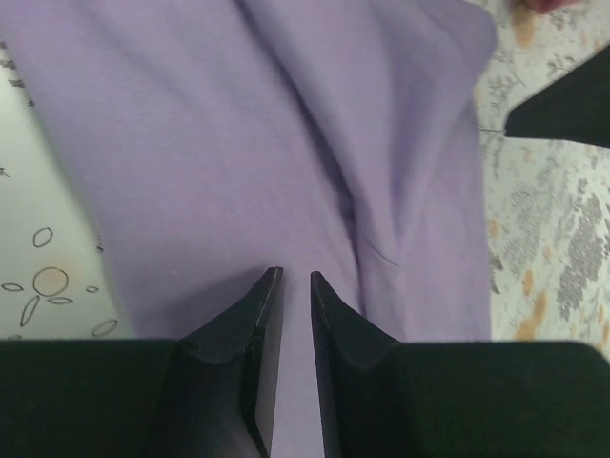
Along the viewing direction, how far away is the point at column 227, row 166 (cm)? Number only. 14.4
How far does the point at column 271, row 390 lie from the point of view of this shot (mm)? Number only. 98
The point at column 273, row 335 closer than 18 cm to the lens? Yes
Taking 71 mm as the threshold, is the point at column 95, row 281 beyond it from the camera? Yes
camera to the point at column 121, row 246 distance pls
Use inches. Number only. 4.8
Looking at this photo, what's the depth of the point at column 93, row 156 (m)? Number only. 0.115
